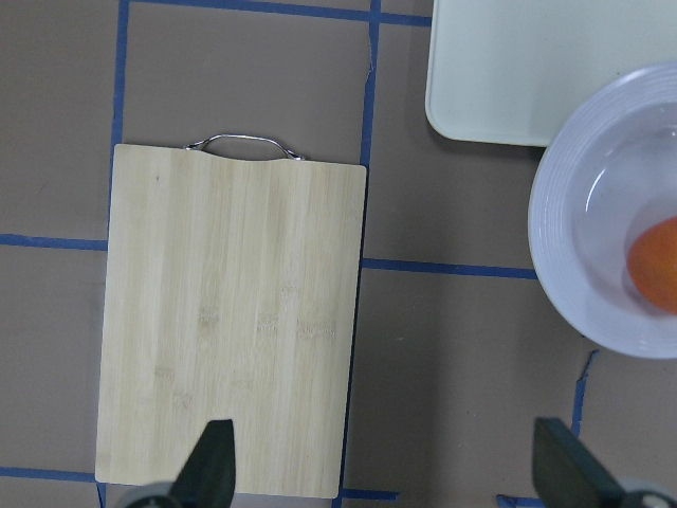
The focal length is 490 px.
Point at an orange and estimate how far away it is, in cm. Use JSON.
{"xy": [652, 256], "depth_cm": 44.1}
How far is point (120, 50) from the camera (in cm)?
46.9
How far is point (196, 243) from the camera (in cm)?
47.0
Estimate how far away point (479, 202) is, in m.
0.488
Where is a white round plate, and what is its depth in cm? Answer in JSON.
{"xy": [605, 184], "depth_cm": 45.2}
